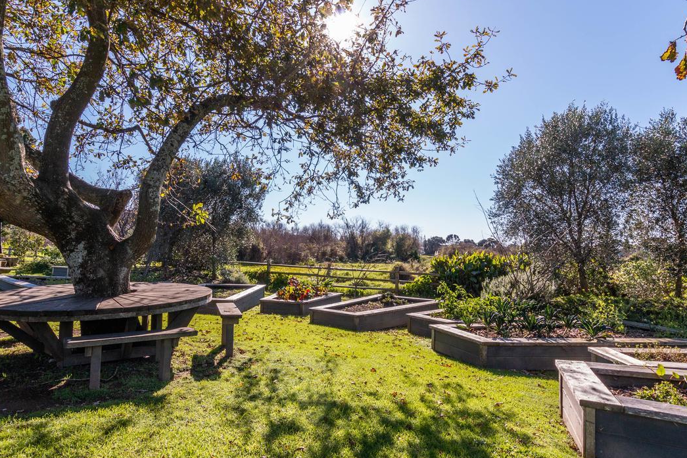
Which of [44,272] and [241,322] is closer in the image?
[241,322]

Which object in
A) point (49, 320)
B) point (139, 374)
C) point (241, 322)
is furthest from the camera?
point (241, 322)

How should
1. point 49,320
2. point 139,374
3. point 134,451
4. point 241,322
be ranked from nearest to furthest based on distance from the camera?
point 134,451, point 49,320, point 139,374, point 241,322

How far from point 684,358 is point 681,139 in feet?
28.1

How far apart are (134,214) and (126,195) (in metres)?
9.83

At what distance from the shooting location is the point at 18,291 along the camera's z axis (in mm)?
4574

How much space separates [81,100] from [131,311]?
2.62m

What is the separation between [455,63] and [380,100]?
1118 millimetres

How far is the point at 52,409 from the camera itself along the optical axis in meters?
3.18

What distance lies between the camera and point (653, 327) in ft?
22.5

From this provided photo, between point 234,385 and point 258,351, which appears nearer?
point 234,385

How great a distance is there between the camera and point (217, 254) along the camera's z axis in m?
13.5

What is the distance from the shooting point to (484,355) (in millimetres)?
5463

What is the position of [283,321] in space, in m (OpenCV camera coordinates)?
(-1.35, 2.02, 8.16)

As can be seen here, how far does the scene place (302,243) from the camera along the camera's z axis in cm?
2618

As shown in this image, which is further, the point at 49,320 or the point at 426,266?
the point at 426,266

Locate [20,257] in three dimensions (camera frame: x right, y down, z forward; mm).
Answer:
(-14361, 1260, 15749)

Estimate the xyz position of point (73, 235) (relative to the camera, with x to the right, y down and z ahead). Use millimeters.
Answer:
(-3035, 75, 4007)

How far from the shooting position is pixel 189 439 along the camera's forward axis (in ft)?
9.20

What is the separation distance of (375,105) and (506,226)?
8338 millimetres

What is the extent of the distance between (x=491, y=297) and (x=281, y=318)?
4.51 metres

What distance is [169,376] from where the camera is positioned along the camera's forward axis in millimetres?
4056

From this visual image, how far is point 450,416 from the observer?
357cm
